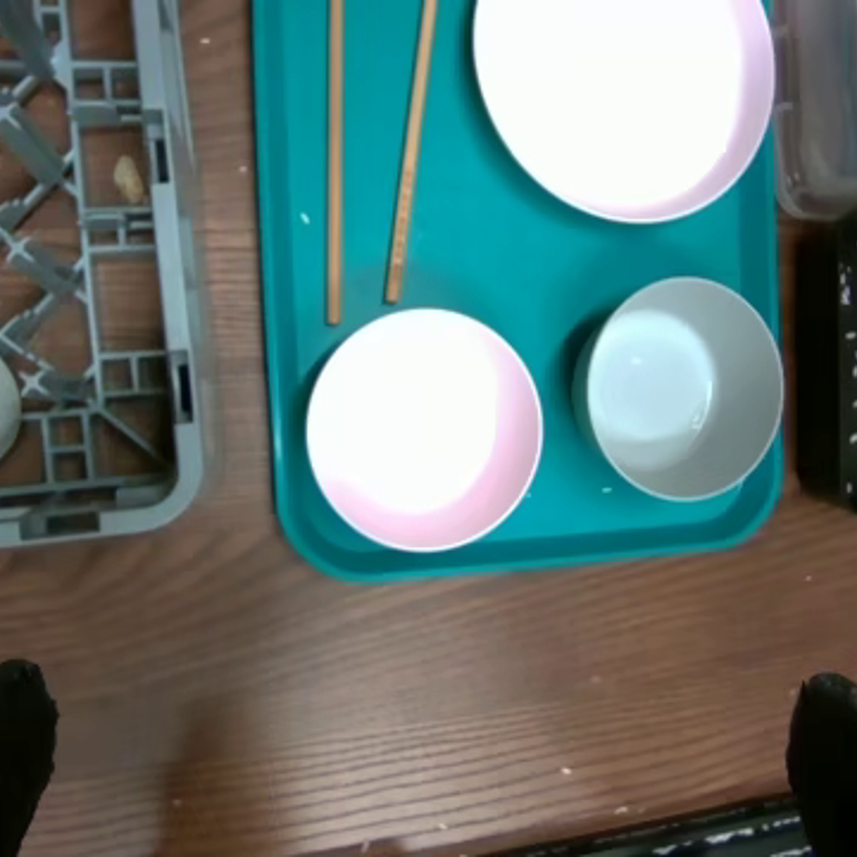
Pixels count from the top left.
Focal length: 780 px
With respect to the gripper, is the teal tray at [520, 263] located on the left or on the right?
right
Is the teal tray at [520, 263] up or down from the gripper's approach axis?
down
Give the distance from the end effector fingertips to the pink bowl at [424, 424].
31.9 cm
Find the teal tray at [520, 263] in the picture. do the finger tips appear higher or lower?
lower
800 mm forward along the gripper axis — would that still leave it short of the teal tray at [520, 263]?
no
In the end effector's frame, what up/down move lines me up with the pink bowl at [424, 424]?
down by 10.7 cm
